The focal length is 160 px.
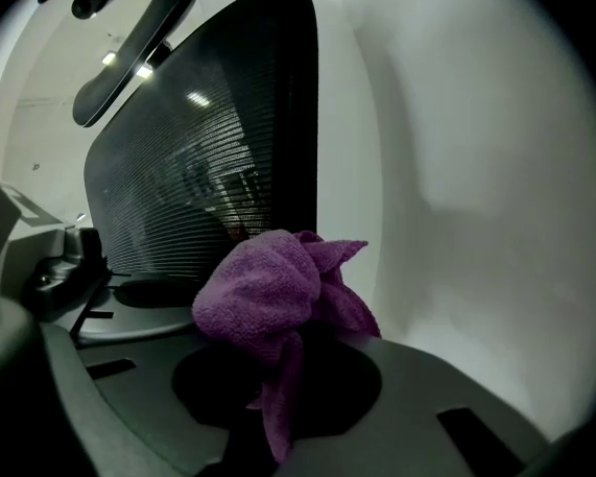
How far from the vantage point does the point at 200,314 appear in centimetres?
5.9

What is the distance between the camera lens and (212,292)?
68 millimetres

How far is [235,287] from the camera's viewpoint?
71 millimetres

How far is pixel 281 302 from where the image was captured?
7.5cm

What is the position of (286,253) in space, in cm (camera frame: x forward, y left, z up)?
(8.5, 0.6, -0.8)

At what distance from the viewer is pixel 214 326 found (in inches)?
2.28

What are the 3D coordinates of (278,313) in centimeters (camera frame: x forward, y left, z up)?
(7.1, 0.9, -3.7)

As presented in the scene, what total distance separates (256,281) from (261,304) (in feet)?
0.038

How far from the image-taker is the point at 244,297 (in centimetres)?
7.0

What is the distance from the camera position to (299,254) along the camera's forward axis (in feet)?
0.283

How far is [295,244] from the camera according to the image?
8.8 cm

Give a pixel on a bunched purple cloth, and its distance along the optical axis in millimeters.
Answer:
[264,289], 73 millimeters

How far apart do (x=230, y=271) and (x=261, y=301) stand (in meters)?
0.023

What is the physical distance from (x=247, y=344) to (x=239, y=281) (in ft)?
0.101

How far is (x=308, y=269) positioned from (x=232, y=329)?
4.9cm
